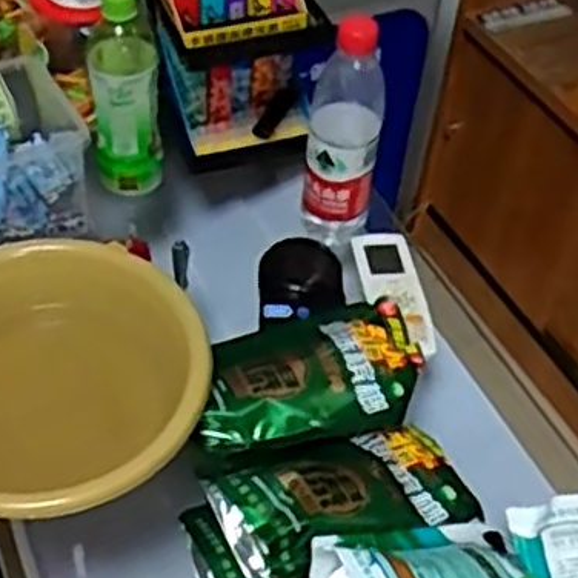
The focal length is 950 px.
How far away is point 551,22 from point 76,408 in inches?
51.60

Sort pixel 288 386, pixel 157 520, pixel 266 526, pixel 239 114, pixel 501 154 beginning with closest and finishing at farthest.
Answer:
pixel 266 526 → pixel 288 386 → pixel 157 520 → pixel 239 114 → pixel 501 154

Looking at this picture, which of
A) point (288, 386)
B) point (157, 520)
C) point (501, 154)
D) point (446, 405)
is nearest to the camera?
point (288, 386)

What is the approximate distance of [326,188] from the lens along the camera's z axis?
87.8cm

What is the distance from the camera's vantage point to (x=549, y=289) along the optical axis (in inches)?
73.98

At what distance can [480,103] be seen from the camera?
6.316ft

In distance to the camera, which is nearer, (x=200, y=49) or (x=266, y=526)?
(x=266, y=526)

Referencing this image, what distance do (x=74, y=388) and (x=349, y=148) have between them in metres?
0.331

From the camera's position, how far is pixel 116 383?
0.869 m

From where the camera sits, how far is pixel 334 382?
75.2 centimetres

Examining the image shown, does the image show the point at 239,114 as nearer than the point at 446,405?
No

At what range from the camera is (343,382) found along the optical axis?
0.754 meters

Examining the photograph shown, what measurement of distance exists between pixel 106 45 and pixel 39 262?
0.783ft

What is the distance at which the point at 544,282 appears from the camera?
188.7cm

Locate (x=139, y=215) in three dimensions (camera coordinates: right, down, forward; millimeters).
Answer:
(-174, -84, 1085)

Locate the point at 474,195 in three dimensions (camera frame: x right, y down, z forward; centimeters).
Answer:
(37.4, -18.9, 198.5)

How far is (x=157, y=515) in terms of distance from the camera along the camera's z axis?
939mm

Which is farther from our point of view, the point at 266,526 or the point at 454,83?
the point at 454,83

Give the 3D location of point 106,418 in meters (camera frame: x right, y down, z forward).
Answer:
(-0.173, 0.123, 0.884)

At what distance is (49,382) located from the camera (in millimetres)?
848

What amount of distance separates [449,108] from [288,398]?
1338mm

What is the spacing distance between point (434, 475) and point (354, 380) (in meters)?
0.096

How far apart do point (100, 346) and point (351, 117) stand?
0.302 meters
